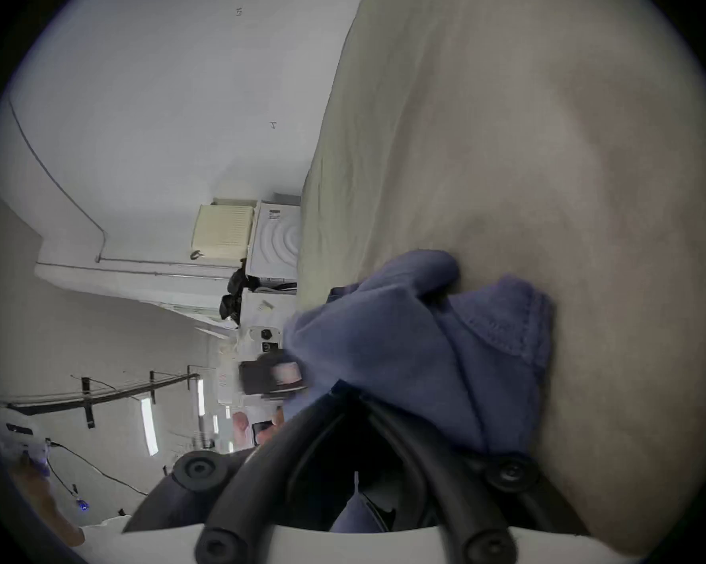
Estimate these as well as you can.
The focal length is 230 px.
Q1. which is nearer, pixel (192, 182) or pixel (211, 137)
Options: pixel (211, 137) | pixel (192, 182)
A1. pixel (211, 137)

Q2. How big is the depth gap between pixel (222, 307) and pixel (295, 108)?
Options: 0.70 meters | 0.24 meters | 1.20 meters | 0.41 meters
A2. 0.41 meters

Q3. Which one is more in the foreground, pixel (236, 313) or pixel (183, 254)?
Options: pixel (236, 313) | pixel (183, 254)
A3. pixel (236, 313)

Q4. What's the distance to pixel (263, 231) from the camera position?
Options: 1.38 meters | 7.87 meters | 2.47 meters | 4.41 meters
A4. 1.38 meters

Q5. Calculate the distance from pixel (236, 313) to pixel (183, 254).
Options: 2.75 meters | 1.41 meters | 0.72 meters | 0.37 meters
A5. 1.41 meters

